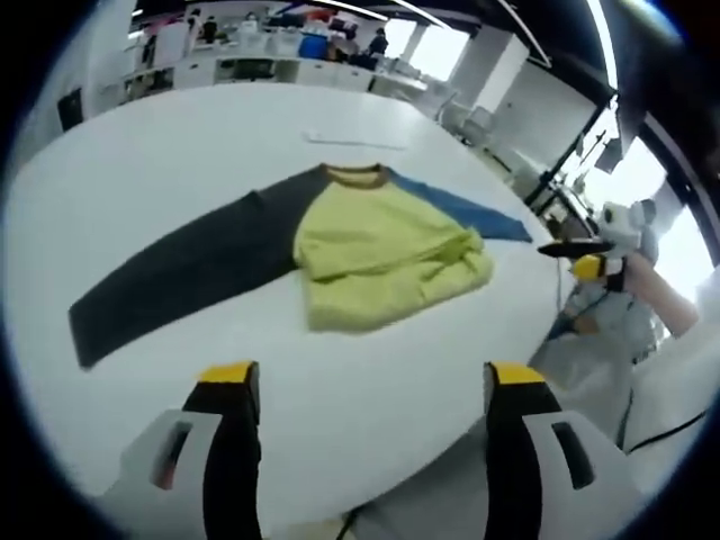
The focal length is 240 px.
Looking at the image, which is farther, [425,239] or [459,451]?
[425,239]

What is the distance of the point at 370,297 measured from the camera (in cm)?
26.4

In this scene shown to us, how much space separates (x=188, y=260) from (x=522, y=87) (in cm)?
568.7

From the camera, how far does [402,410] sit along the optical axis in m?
0.204

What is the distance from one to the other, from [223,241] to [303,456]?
242 millimetres

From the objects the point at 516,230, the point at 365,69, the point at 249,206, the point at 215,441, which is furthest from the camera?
the point at 365,69

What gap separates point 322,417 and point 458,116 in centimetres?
389.7

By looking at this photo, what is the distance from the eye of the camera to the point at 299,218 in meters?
0.305

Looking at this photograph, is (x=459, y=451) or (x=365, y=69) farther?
(x=365, y=69)

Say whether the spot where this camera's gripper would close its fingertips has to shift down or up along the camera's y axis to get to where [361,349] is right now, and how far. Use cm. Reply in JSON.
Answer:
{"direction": "down", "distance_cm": 3.5}

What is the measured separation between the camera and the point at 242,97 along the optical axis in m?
0.542

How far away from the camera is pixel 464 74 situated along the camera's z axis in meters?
3.149

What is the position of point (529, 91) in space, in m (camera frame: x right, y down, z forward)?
(3.214, -3.473, 3.015)

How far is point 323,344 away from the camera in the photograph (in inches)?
8.72

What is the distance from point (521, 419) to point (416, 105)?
9.161ft

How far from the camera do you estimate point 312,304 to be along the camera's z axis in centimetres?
23.3

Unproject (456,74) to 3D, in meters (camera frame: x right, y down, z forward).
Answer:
(1.663, -3.636, 3.282)

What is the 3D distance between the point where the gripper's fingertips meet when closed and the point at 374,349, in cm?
11.8

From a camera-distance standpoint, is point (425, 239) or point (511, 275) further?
point (511, 275)

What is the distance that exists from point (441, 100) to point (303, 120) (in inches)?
89.07

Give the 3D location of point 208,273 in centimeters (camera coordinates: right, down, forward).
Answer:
(-17.2, 1.0, 21.4)

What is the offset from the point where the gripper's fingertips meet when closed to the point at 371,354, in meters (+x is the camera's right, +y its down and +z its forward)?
(0.005, 0.042, 0.108)

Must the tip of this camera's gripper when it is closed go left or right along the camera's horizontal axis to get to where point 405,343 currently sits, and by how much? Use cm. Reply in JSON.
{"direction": "right", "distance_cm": 4.2}

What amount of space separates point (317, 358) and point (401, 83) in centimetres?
319.5

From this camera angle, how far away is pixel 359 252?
11.47 inches

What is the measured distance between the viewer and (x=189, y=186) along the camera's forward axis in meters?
0.275

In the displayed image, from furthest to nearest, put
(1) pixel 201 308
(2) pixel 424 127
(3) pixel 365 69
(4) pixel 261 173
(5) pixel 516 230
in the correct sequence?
1. (3) pixel 365 69
2. (2) pixel 424 127
3. (5) pixel 516 230
4. (4) pixel 261 173
5. (1) pixel 201 308
